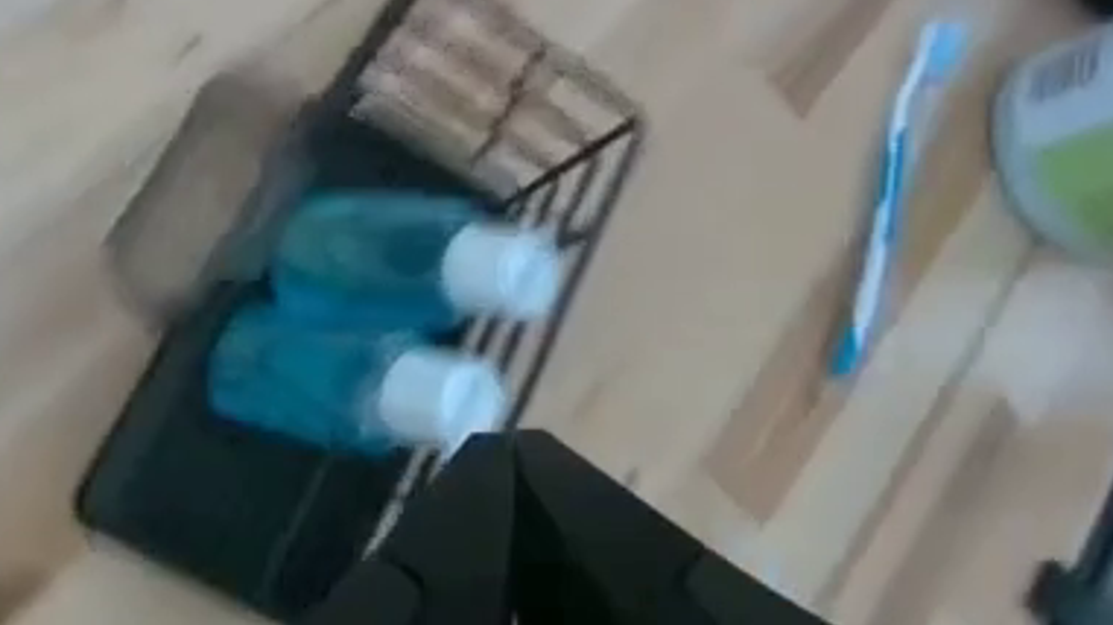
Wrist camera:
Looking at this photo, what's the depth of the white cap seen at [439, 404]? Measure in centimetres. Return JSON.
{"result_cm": 22.0}

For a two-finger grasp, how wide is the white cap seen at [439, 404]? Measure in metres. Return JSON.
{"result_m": 0.031}

